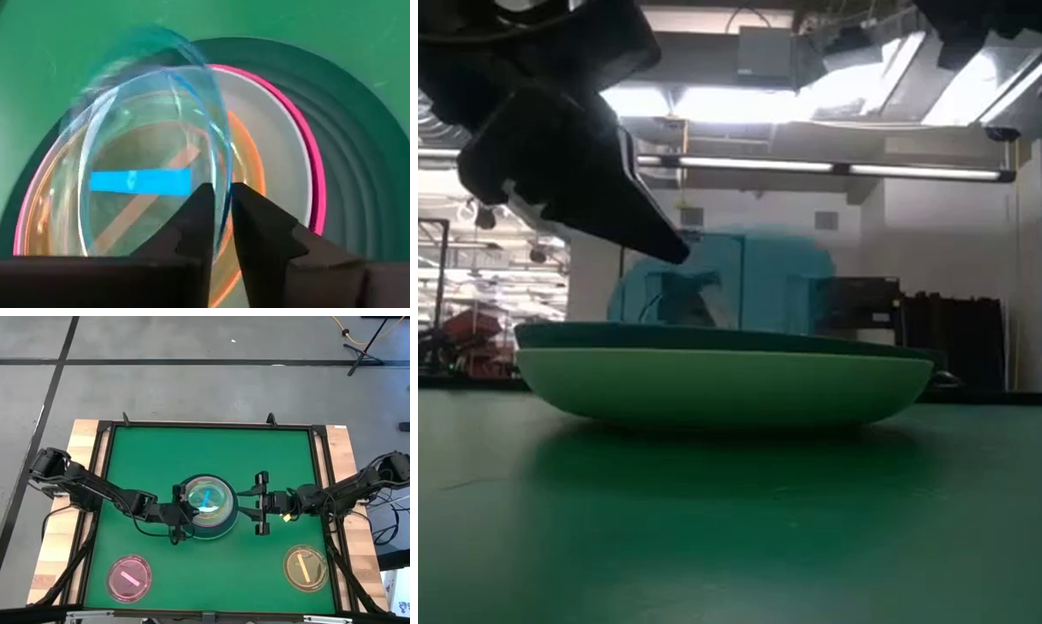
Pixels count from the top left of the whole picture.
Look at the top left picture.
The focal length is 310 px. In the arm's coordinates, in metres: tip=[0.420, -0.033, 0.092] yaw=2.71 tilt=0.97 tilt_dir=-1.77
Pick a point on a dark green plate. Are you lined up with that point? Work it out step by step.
Dark green plate: pixel (369, 166)
Where the gripper would land if it went straight down: (257, 252)
Gap right in the image ≈ 0.067 m
Gap up in the image ≈ 0.033 m
Image right, in the arm's axes = (cos(yaw), sin(yaw)) = (cos(2.71), sin(2.71)) = (-0.908, 0.418)
Image up, in the arm's axes = (-sin(yaw), cos(yaw)) = (-0.418, -0.908)
Move = gap right * image right + gap up * image up = 0.067 * (-0.908, 0.418) + 0.033 * (-0.418, -0.908) = (-0.075, -0.002) m
Goal = tip + move = (0.420, -0.033) + (-0.075, -0.002) = (0.345, -0.035) m
Length of the move = sqrt((-0.075)^2 + (-0.002)^2) = 0.075 m
Lined up (within 0.02 m)? 0.075 >= 0.02, so no
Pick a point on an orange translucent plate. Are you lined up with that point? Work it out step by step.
Orange translucent plate: pixel (43, 222)
Where the gripper would land if it went straight down: (257, 252)
Gap right in the image ≈ -0.111 m
Gap up in the image ≈ 0.012 m
Image right, in the arm's axes = (cos(yaw), sin(yaw)) = (cos(2.71), sin(2.71)) = (-0.908, 0.418)
Image up, in the arm's axes = (-sin(yaw), cos(yaw)) = (-0.418, -0.908)
Move = gap right * image right + gap up * image up = -0.111 * (-0.908, 0.418) + 0.012 * (-0.418, -0.908) = (0.096, -0.057) m
Goal = tip + move = (0.420, -0.033) + (0.096, -0.057) = (0.516, -0.090) m
Length of the move = sqrt(0.096^2 + (-0.057)^2) = 0.112 m
Lined up (within 0.02 m)? 0.112 >= 0.02, so no
